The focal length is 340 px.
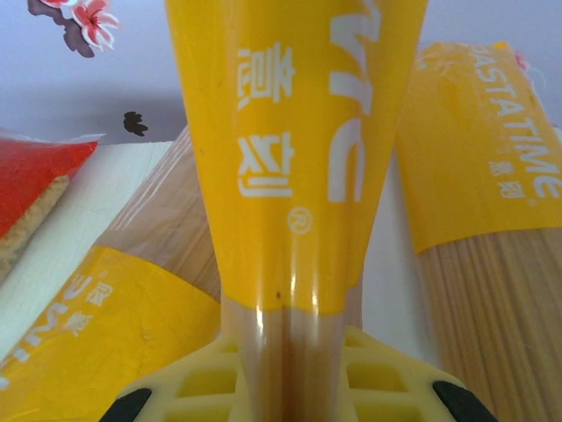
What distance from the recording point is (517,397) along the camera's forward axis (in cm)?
11.3

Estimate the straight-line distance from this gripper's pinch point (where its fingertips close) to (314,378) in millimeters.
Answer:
31

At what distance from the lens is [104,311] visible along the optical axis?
0.442ft

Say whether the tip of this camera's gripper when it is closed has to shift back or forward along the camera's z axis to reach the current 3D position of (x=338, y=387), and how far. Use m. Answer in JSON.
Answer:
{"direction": "back", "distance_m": 0.031}

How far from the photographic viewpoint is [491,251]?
13.8cm

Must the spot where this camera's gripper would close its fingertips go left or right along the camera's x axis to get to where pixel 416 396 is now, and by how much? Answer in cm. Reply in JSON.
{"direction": "right", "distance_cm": 2.1}

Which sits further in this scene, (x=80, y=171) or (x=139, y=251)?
(x=80, y=171)

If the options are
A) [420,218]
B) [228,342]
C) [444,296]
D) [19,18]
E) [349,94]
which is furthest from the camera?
[19,18]

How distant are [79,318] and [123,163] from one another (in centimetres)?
12.6

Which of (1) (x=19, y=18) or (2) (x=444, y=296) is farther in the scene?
(1) (x=19, y=18)

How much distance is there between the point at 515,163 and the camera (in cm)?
15.5

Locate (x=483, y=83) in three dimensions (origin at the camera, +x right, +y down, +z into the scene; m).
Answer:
(0.111, -0.071, 0.188)

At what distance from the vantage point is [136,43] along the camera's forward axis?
14.66 inches

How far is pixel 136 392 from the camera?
6.2cm

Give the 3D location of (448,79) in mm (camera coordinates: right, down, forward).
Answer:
(96, -77, 198)

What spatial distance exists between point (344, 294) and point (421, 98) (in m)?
0.176

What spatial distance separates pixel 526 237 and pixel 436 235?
3.4 centimetres

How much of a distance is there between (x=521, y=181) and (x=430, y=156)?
0.139ft

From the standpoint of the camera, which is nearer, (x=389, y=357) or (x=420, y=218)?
(x=389, y=357)

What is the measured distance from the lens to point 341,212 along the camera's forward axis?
60mm

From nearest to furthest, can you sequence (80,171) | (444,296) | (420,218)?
(444,296) < (420,218) < (80,171)

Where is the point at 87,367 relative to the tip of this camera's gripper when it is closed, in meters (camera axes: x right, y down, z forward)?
(-0.073, 0.020, 0.030)

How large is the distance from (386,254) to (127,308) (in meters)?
0.122

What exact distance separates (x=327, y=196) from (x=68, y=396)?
0.121 metres

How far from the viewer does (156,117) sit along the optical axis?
0.455 meters

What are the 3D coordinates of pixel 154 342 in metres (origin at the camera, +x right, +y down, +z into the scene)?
(-0.050, 0.051, 0.132)

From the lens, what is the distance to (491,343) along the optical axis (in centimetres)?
12.4
